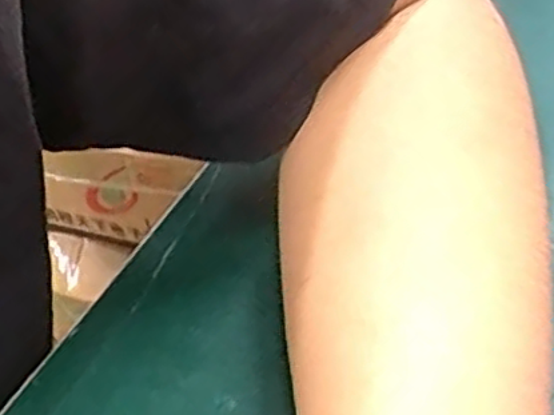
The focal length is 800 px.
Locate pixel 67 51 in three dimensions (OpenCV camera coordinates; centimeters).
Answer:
(-6.1, -4.6, 23.5)

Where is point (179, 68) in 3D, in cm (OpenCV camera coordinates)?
(-2.9, -4.1, 23.8)

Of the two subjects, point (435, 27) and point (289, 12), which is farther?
point (435, 27)

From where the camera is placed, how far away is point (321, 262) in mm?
219

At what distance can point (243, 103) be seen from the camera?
0.252 m

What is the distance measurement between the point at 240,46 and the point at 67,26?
0.163 feet

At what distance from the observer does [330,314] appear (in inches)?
8.28

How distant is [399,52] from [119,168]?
0.391 metres

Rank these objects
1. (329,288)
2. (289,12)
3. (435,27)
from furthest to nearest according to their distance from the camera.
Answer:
(435,27) > (289,12) > (329,288)

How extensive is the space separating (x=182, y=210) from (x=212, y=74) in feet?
0.278

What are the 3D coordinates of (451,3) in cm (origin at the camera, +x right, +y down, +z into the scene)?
(6.0, -7.0, 27.2)

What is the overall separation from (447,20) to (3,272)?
169mm

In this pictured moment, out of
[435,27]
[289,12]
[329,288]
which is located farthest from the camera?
[435,27]

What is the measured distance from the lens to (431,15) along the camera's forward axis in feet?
0.879

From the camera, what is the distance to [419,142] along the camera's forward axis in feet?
0.768

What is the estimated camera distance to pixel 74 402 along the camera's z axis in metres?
0.259

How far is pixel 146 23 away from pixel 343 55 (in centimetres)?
6.5

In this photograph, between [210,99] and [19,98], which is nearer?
[19,98]

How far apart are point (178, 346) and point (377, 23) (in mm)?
124

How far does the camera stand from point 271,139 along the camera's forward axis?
26.7cm

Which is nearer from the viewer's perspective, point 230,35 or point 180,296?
point 230,35

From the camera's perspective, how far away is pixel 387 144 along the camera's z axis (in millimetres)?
234

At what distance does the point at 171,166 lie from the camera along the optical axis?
1.960ft
